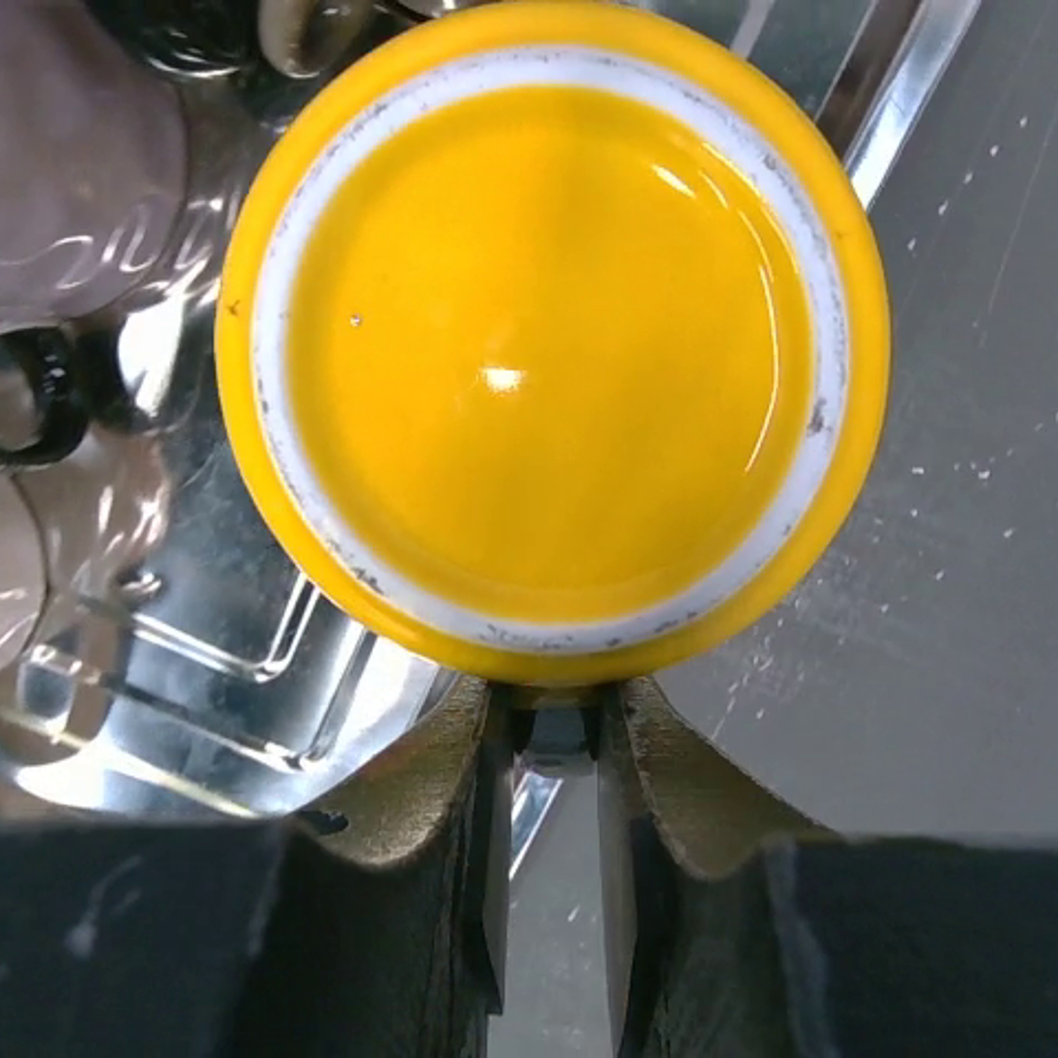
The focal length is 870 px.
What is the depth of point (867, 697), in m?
0.244
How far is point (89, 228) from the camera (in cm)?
18.2
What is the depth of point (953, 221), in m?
0.211
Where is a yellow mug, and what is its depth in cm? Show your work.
Position in the image: (552, 309)
Endpoints: (217, 342), (887, 342)
Span in the image = 887 - 217 = 670 px
True span ≈ 7.7 cm
Depth = focal length * true span / span in the image = 870 * 7.7 / 670 = 10.0 cm
